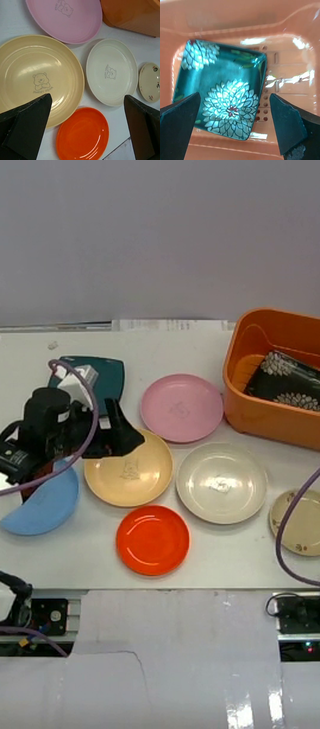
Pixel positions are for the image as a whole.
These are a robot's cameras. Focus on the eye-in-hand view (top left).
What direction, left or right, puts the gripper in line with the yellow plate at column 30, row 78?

left

